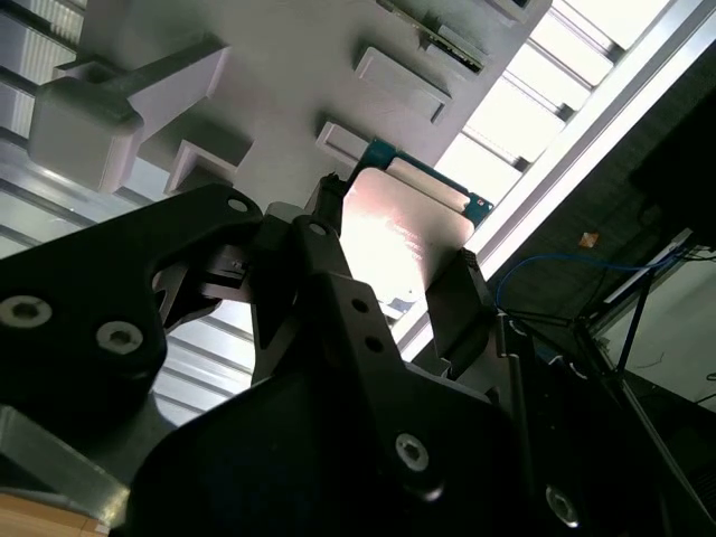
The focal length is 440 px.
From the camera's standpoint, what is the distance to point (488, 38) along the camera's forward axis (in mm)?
244

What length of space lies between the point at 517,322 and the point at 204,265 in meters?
0.085

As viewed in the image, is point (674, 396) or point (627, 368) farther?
point (674, 396)

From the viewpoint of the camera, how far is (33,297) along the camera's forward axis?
64 millimetres

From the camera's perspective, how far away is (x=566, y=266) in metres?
1.310

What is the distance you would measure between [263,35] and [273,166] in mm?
77

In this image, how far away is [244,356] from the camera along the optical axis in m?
0.395

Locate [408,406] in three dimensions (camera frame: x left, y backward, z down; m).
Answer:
(-0.008, -0.071, 0.022)

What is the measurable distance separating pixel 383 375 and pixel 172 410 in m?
0.425

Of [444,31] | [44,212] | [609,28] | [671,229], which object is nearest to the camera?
[444,31]

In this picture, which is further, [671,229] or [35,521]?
[671,229]

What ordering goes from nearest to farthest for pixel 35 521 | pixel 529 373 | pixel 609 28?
1. pixel 529 373
2. pixel 609 28
3. pixel 35 521

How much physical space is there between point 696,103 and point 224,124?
4.003ft

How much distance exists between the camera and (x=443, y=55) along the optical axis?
9.11 inches

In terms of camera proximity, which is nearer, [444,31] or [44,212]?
[444,31]

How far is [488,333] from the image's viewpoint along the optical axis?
4.87 inches

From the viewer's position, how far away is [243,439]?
0.203 ft

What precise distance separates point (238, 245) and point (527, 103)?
0.233 m

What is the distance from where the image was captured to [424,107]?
25.8 cm

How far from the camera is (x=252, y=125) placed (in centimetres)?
27.4

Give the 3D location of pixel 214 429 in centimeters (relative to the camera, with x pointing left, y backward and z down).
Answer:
(2.0, -6.1, 2.3)

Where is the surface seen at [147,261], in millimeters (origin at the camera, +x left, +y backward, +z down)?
(38, -80, -1)

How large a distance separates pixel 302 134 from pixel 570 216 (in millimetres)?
1136
